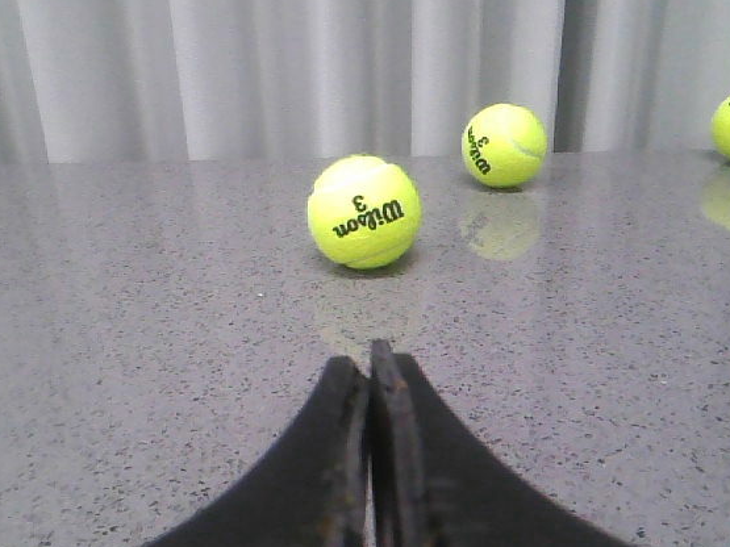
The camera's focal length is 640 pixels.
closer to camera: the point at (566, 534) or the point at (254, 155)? It looks like the point at (566, 534) is nearer.
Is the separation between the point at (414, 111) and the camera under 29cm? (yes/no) No
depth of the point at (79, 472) Approximately 23.9cm.
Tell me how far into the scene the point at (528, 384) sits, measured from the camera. Roughly 27.7cm from the viewpoint.
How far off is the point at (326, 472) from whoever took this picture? About 7.9cm.
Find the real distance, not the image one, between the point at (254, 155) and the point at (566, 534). Estimated: 64.1cm.
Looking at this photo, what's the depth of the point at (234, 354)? The point at (234, 354) sits about 30.9cm away.
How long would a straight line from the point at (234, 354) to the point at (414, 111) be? That's roughly 41.3cm.
